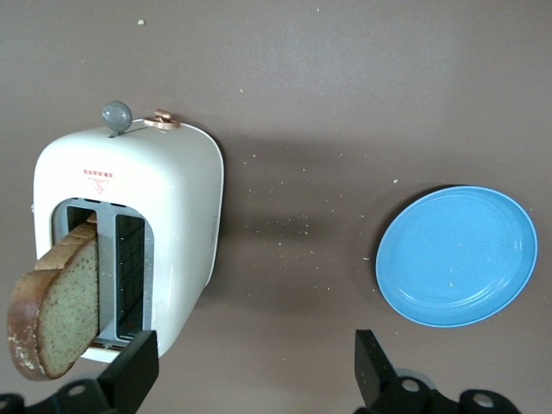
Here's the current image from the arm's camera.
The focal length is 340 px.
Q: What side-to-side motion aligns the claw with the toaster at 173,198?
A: Looks like 7.5 cm to the left.
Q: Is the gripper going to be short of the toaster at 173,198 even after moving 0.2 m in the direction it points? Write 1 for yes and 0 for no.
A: 0
